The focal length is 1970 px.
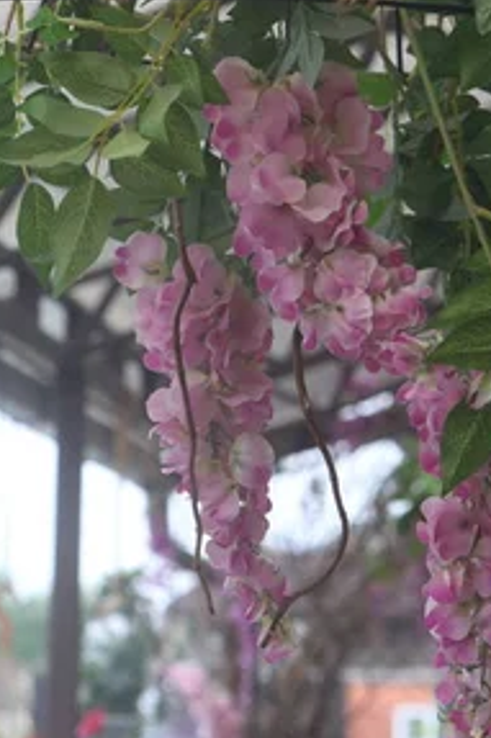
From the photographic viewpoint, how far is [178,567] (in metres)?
6.65

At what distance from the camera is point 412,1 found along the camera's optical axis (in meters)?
1.09

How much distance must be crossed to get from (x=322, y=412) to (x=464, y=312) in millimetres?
5514

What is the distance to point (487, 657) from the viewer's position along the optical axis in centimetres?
114

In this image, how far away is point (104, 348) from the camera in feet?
20.2

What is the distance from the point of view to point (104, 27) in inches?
41.7

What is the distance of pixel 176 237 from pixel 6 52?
147 millimetres

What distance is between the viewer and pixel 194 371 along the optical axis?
1.15 meters

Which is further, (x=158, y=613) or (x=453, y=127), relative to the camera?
(x=158, y=613)

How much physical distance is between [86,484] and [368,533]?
1.09 metres

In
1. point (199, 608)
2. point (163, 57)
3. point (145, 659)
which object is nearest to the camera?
point (163, 57)

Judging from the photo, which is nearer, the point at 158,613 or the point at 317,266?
the point at 317,266

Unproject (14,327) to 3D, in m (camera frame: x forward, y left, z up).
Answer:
(5.50, 0.64, 0.12)

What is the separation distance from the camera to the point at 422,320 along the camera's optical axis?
1.13 meters

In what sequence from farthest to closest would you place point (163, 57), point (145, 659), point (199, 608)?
point (145, 659), point (199, 608), point (163, 57)

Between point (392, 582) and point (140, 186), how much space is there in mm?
5320

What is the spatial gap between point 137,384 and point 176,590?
73 centimetres

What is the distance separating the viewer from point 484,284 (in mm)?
1064

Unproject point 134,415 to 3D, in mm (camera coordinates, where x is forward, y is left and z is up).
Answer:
(6564, 365, -152)

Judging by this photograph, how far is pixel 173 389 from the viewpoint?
3.77 feet

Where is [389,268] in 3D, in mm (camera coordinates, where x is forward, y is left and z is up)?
(1094, -80, 56)

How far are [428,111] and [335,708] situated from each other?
5.43 m

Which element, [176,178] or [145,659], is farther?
[145,659]
